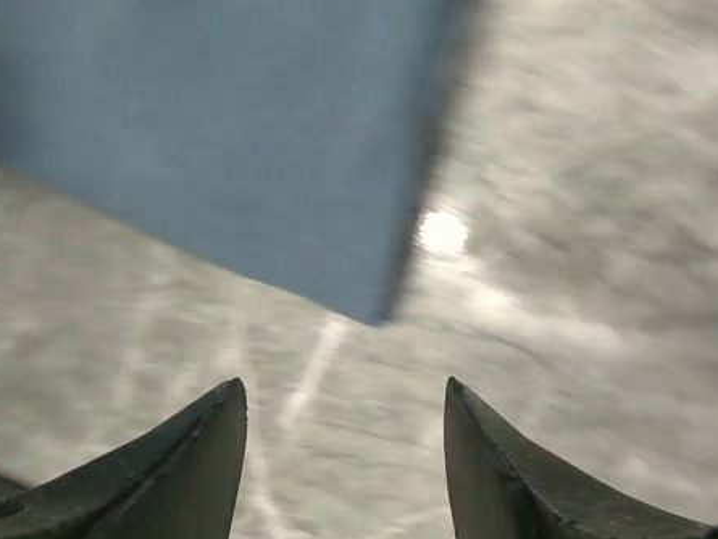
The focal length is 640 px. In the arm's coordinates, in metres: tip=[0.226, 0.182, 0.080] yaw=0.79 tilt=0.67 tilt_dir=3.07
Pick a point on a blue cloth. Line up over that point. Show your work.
Blue cloth: at (228, 92)
Where the gripper would land: (451, 304)
Gap right in the picture ≈ -0.077 m
Gap up in the picture ≈ 0.065 m
Picture right, in the arm's axes = (cos(yaw), sin(yaw)) = (cos(0.79), sin(0.79)) = (0.704, 0.710)
Picture up, in the arm's axes = (-sin(yaw), cos(yaw)) = (-0.710, 0.704)
Move = gap right × picture right + gap up × picture up = -0.077 × (0.704, 0.710) + 0.065 × (-0.710, 0.704) = (-0.100, -0.009) m
Goal = tip + move = (0.226, 0.182) + (-0.100, -0.009) = (0.126, 0.173) m
Length of the move = √((-0.100)² + (-0.009)²) = 0.100 m
Already lined up (within 0.02 m)? 0.100 ≥ 0.02, so no
